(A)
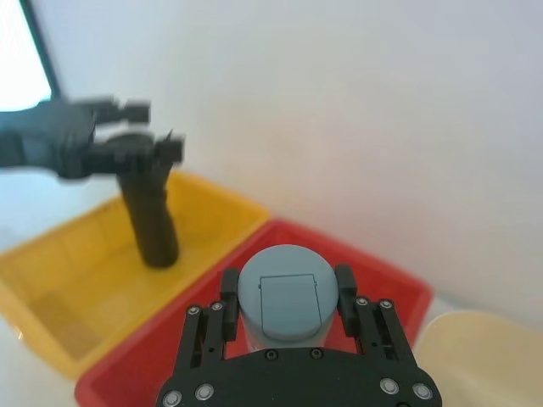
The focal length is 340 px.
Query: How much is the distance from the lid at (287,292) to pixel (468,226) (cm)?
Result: 26.7
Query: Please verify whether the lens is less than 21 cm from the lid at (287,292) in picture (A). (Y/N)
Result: Y
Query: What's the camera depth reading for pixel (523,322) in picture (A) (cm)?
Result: 34.5
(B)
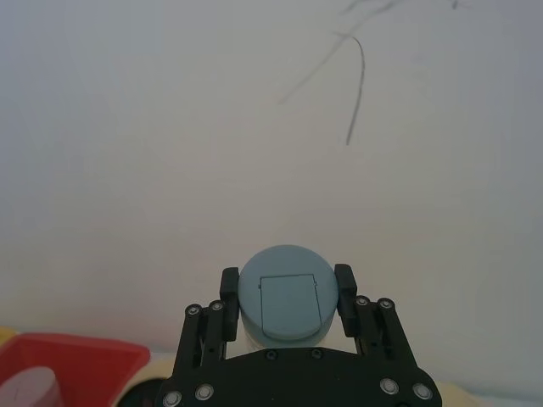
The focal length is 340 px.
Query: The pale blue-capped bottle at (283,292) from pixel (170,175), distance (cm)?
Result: 29.8
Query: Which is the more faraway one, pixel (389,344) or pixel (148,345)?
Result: pixel (148,345)
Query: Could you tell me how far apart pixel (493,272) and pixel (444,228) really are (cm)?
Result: 7.9
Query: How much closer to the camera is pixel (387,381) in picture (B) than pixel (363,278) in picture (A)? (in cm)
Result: 23.2
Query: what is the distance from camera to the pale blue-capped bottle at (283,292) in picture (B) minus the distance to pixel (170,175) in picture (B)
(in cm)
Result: -25.9
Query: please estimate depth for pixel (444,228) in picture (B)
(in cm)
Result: 37.8
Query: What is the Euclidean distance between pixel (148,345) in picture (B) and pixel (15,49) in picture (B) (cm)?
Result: 42.2
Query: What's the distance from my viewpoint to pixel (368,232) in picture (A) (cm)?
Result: 40.8
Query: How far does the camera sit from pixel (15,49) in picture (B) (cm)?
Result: 39.1
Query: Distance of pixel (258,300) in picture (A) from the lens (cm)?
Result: 14.6
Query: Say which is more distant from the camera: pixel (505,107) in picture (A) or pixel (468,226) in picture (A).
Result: pixel (468,226) in picture (A)
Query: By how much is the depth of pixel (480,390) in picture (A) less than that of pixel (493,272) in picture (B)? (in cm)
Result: 9.2
